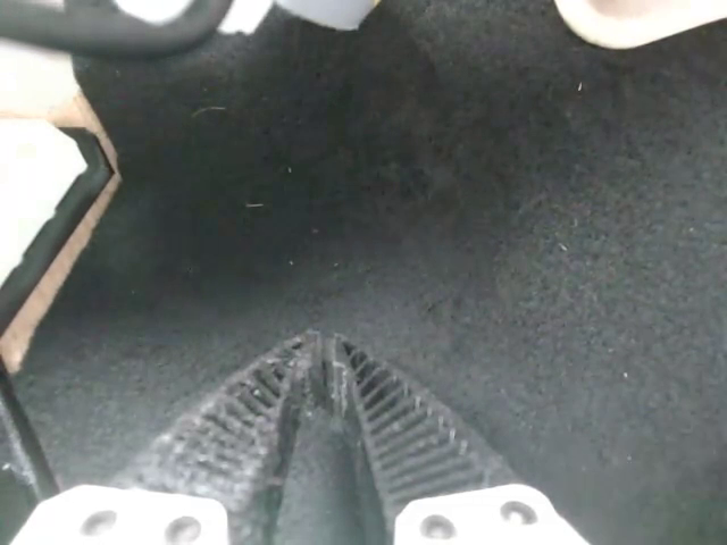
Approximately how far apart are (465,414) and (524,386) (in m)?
0.017

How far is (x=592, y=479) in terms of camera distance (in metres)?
0.131

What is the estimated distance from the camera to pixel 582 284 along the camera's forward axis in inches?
5.40

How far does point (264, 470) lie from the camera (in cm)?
8.8

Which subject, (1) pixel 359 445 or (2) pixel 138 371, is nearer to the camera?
(1) pixel 359 445

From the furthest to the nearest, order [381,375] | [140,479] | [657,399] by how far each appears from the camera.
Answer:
[657,399] > [381,375] > [140,479]

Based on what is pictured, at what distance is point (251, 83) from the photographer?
0.490 feet

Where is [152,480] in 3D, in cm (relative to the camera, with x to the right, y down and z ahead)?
(-3.3, 3.5, 8.4)

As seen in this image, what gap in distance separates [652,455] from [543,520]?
2.83 inches

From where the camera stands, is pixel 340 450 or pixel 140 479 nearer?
pixel 140 479

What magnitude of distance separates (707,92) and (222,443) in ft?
0.498

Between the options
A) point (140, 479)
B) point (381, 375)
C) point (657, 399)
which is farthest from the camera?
point (657, 399)

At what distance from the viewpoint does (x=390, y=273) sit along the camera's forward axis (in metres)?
0.140

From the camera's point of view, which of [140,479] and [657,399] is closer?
[140,479]

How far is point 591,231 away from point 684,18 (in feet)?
0.213

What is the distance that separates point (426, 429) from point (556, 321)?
2.27 inches

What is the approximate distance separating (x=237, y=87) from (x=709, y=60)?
132 millimetres

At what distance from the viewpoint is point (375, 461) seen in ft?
0.301

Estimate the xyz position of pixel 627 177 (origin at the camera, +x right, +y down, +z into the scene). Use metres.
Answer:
(0.073, -0.024, 0.140)

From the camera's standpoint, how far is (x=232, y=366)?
0.139m

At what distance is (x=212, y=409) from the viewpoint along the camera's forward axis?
99 mm

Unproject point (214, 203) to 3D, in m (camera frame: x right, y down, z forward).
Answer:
(-0.040, -0.017, 0.146)

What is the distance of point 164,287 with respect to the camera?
5.64 inches
